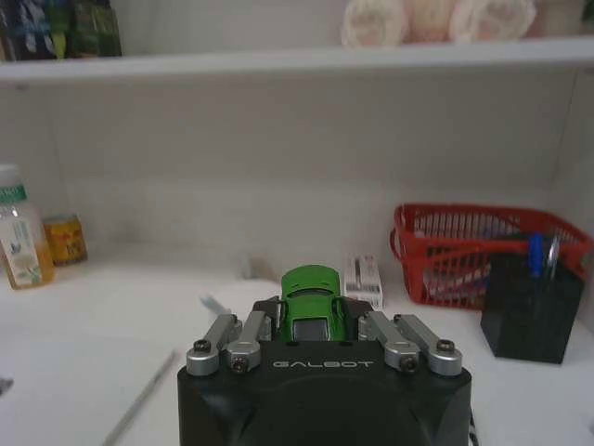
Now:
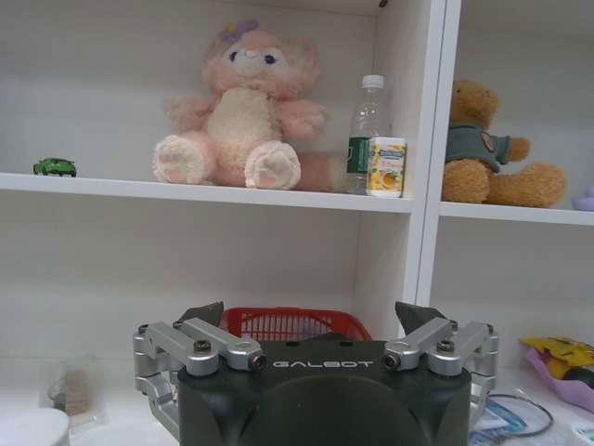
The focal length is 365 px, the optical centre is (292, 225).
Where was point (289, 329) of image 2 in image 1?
[467, 228]
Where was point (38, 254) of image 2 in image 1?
[215, 152]
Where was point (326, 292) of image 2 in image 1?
[515, 187]
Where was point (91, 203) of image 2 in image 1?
[259, 97]
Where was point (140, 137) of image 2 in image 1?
[305, 17]
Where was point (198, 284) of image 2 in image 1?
[367, 179]
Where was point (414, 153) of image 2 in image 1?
out of view
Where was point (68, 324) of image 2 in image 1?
[244, 219]
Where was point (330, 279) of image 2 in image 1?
[522, 171]
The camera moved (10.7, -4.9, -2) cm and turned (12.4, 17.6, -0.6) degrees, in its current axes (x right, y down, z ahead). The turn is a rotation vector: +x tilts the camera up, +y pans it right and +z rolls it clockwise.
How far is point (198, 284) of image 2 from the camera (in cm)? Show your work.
In image 1: (367, 179)
Lens distortion: small
With the camera's turn undone = (367, 179) rotated by (-12.4, -17.6, 0.6) degrees = (253, 259)
Parallax in x = 253 - 198 = 55 px
Pixels from centre = 253 - 292 = -39 px
Depth = (focal length * move right - pixels from centre * move ahead) / parallax = (365 * 10.7 - (-39) * (-2)) / 55 = (3905.5 - 78) / 55 = 3827.5 / 55 = 69.6 cm
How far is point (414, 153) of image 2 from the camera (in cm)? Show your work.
In image 1: out of view, so can't triangulate
Estimated depth ~ 46.2 cm
